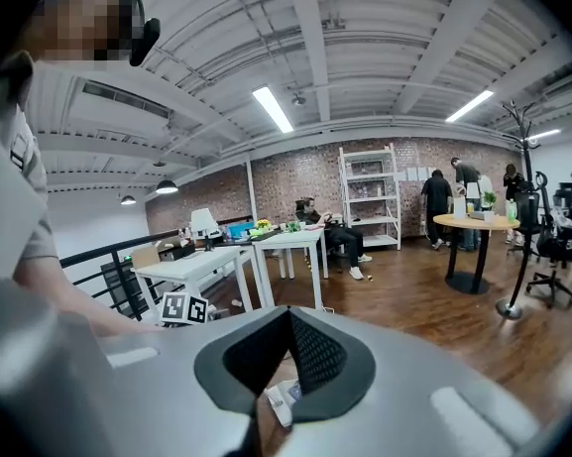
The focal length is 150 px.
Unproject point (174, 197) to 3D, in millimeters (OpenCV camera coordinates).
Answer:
(-3940, -1099, 4613)

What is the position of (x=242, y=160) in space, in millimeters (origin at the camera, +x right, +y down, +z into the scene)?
(-1126, -1759, 3607)

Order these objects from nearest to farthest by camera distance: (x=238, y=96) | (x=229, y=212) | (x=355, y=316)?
1. (x=355, y=316)
2. (x=238, y=96)
3. (x=229, y=212)

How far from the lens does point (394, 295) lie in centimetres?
127.8

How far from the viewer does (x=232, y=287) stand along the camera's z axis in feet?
6.690

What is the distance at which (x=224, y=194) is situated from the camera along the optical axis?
398.0 centimetres

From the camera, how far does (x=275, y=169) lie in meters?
3.487

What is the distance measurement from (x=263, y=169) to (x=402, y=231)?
363.3cm

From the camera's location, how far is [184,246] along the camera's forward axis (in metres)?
1.154

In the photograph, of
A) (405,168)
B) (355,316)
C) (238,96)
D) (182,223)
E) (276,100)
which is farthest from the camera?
(182,223)

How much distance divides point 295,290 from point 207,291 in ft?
4.231

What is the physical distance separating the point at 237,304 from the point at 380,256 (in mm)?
2385

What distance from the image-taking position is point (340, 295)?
4.963 ft

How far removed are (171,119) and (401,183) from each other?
15.545 feet

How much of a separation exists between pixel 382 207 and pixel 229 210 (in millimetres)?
3839

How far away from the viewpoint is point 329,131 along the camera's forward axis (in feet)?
9.676

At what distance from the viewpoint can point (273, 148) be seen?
337.4cm

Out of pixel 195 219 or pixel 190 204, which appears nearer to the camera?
pixel 195 219

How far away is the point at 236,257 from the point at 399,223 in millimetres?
2779

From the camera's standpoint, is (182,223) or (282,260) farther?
(182,223)

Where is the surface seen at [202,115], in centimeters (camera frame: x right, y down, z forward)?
(-134.1, -180.9, 190.4)

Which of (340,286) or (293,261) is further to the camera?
(293,261)

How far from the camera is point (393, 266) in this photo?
1891 mm
